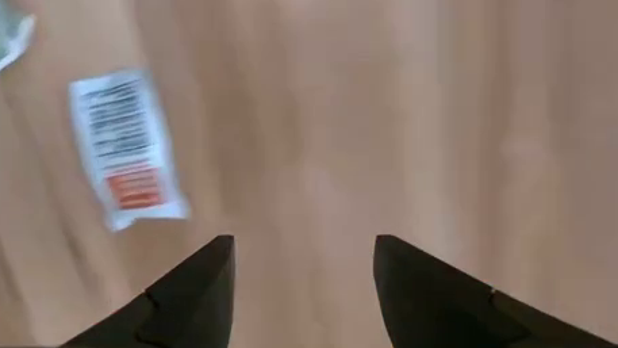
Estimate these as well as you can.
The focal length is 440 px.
Camera-to-lone packet at pixel (x=129, y=148) range? (Unit: cm) Format: JSON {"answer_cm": 16.2}
Find the distance between pixel (x=357, y=10) and the lone packet at pixel (x=129, y=148). (Unit: cm) Format: JSON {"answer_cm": 9.7}
Along the viewing direction, how far away is pixel (x=84, y=73)? (Unit: cm) Format: JSON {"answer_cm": 15.6}
